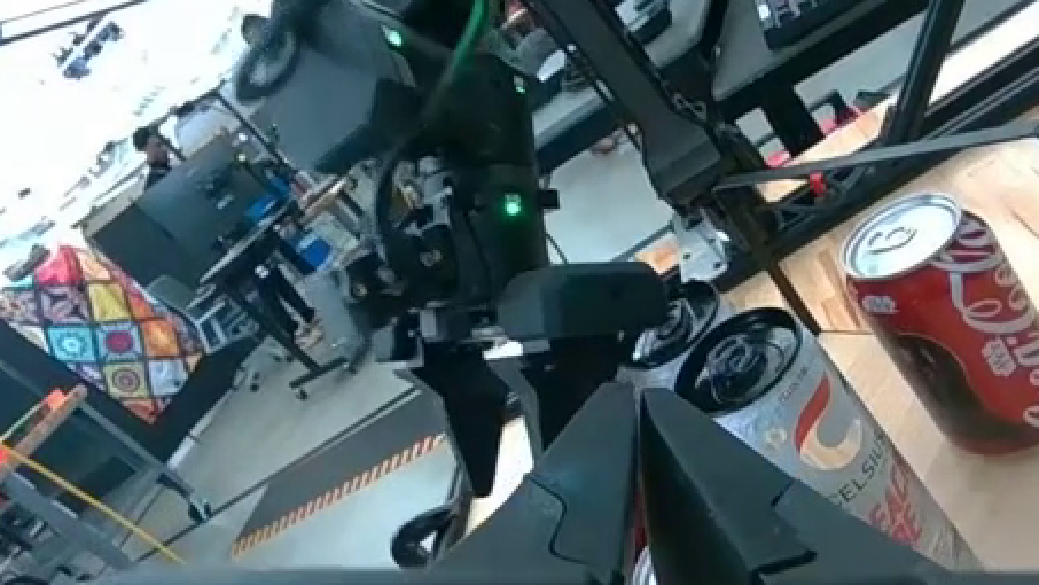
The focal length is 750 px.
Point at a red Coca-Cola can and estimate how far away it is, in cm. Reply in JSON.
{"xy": [936, 290], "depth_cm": 30.8}
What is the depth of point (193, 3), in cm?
492.4
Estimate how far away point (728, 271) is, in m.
0.720
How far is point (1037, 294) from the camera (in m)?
0.478
